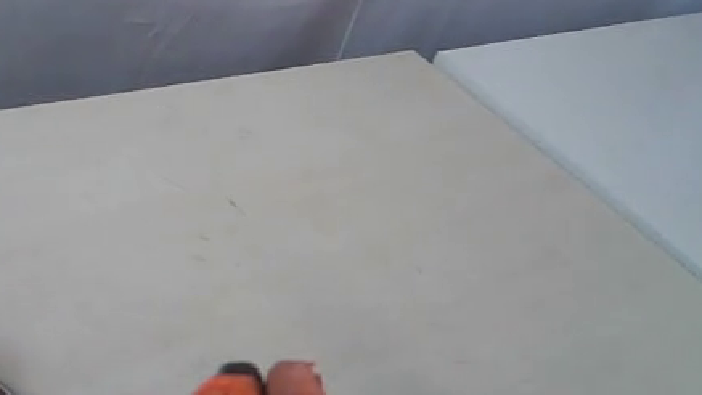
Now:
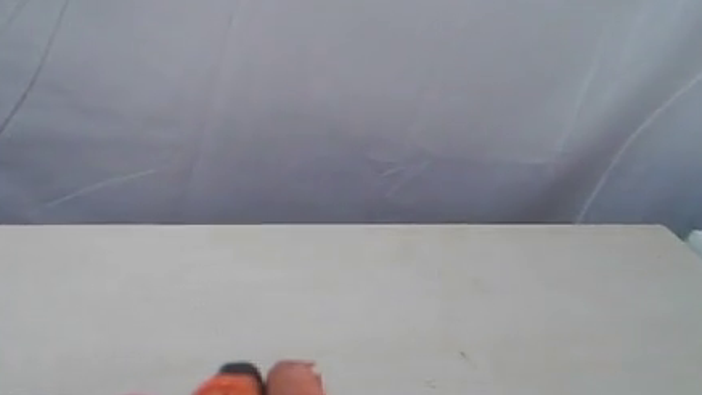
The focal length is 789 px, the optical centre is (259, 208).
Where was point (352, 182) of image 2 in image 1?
[113, 48]
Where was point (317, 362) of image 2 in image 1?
[89, 237]
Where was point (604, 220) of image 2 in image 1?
[364, 52]
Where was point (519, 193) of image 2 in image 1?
[282, 37]
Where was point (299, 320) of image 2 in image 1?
[67, 199]
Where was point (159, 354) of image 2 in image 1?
out of view
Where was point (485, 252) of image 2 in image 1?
[250, 101]
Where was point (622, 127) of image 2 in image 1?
out of view
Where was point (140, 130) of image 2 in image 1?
out of view
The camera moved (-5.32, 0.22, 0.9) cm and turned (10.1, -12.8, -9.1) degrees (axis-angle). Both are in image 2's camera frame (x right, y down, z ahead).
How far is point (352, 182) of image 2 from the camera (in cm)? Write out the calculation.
Match in image 1: (113, 48)
Lens distortion: small
Without the rotation = (113, 48) rotated by (-10.1, 12.8, 9.1) degrees = (307, 184)
Shift in x = 307 - 352 = -45 px
Pixels from centre = 307 - 259 = 48 px
Depth = (focal length · move right - pixels from centre · move ahead) / shift = (789 · (-5.32) - 48 · 0.9) / (-45) = (-4197.48 - 43.2) / (-45) = -4240.68 / (-45) = 94.2 cm
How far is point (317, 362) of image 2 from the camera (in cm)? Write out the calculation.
Match in image 1: (89, 237)
Lens distortion: small
Without the rotation = (89, 237) rotated by (-10.1, 12.8, 9.1) degrees = (252, 363)
Shift in x = 252 - 317 = -65 px
Pixels from centre = 252 - 259 = -7 px
Depth = (focal length · move right - pixels from centre · move ahead) / shift = (789 · (-5.32) - (-7) · 0.9) / (-65) = (-4197.48 - (-6.3)) / (-65) = -4191.18 / (-65) = 64.5 cm
